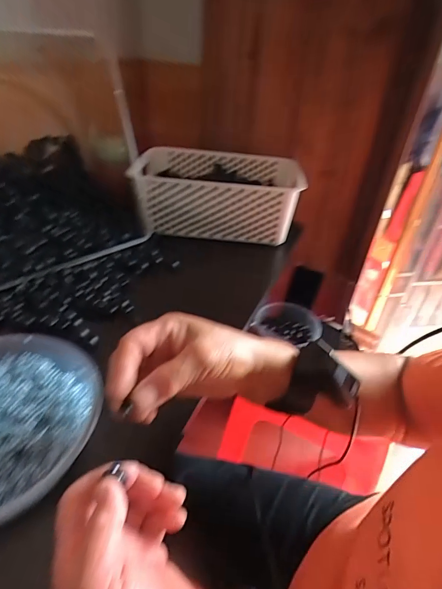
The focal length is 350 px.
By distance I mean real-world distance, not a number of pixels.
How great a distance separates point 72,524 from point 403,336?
94.3 centimetres

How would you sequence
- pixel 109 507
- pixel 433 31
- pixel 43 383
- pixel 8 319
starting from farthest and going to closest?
pixel 433 31 → pixel 8 319 → pixel 43 383 → pixel 109 507

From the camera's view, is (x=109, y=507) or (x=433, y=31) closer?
(x=109, y=507)

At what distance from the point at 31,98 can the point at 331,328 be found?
76.3 centimetres

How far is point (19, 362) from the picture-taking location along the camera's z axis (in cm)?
35.9

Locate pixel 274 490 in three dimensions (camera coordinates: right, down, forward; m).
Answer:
(0.072, 0.263, 0.469)

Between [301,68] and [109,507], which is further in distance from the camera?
[301,68]

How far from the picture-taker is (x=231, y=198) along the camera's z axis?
1.961 ft

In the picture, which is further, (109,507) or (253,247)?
(253,247)

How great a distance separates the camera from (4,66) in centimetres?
49.9

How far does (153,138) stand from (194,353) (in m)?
0.761

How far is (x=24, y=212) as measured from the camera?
543 mm

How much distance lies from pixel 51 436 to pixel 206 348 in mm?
168

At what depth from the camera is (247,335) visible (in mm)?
316

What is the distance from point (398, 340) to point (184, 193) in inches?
28.16

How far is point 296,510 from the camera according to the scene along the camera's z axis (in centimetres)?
43.9

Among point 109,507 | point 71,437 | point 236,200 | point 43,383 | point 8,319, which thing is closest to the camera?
point 109,507

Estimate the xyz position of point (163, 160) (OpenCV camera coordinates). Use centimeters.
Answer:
(-12.0, -27.9, 72.6)

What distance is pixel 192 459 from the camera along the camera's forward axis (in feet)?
1.736

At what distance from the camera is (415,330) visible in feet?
3.123

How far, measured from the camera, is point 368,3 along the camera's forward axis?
1.813ft

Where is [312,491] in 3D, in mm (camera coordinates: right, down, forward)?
(123, 265, 470)

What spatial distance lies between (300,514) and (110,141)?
67.8 centimetres
